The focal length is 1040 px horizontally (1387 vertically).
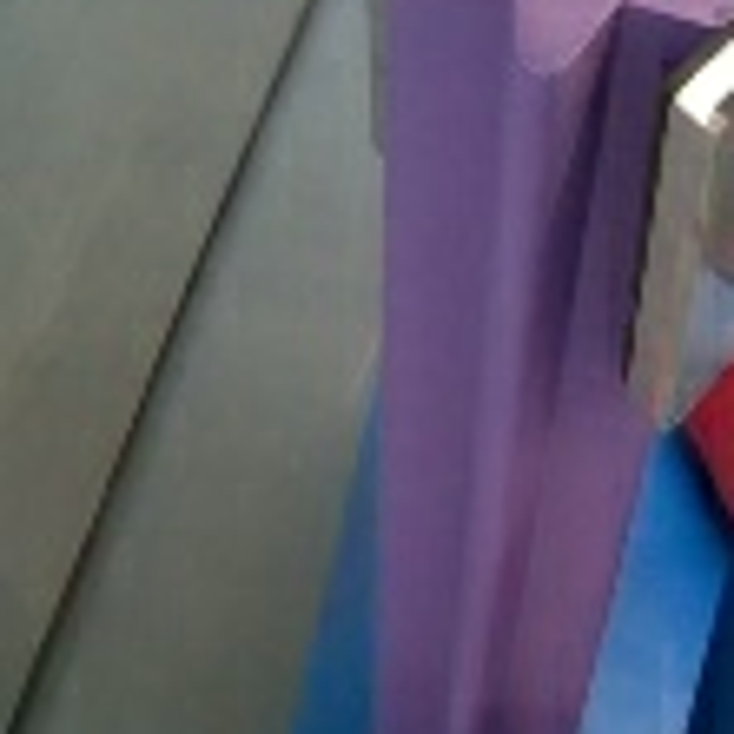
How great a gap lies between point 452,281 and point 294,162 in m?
0.280

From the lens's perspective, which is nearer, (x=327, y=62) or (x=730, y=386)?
(x=730, y=386)

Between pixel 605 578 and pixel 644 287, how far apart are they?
2.51 inches

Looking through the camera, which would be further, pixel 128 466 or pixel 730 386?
pixel 128 466

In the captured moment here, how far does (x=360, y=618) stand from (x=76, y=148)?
0.567 feet

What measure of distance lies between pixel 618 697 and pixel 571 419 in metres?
0.098

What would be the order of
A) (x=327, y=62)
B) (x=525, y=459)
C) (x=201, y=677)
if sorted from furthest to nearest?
(x=327, y=62)
(x=201, y=677)
(x=525, y=459)

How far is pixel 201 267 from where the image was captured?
0.391 metres

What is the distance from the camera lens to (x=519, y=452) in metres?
0.152

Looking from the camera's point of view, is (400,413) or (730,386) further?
(730,386)

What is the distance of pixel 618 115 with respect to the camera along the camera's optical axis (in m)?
0.127

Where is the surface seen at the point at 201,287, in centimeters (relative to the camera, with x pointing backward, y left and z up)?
(-38.6, 5.9, 2.1)

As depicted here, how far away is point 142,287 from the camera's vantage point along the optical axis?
36.2 cm

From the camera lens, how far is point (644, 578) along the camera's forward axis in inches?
9.80

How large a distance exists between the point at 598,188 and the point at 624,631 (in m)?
0.132

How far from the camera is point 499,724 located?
0.682ft

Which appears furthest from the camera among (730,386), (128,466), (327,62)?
(327,62)

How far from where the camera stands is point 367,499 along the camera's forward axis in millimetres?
271

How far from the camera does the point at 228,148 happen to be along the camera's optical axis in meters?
0.406

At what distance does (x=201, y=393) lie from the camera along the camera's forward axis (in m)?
0.360

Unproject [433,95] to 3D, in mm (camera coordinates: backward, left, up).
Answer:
(-134, -9, 26)

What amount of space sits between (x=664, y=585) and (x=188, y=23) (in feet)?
0.833

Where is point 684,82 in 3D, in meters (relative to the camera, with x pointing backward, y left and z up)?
(-0.110, -0.034, 0.023)
